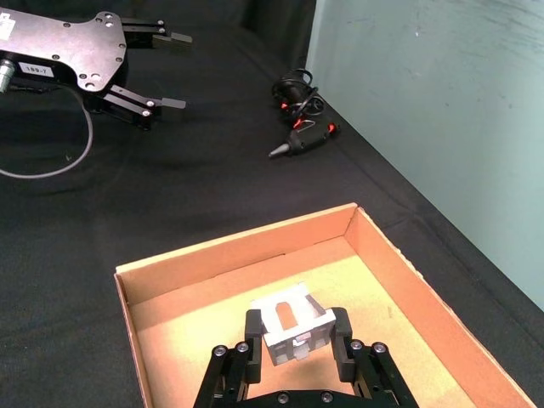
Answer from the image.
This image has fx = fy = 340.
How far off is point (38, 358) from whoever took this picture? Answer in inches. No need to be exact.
8 inches.
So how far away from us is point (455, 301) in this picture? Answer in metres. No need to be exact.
0.30 metres.
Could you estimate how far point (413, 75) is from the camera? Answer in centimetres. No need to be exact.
70 centimetres.
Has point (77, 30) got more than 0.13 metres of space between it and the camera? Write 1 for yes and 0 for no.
1
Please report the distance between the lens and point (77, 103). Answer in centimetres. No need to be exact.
40 centimetres.
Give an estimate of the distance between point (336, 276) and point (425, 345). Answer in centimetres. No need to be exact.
8 centimetres.
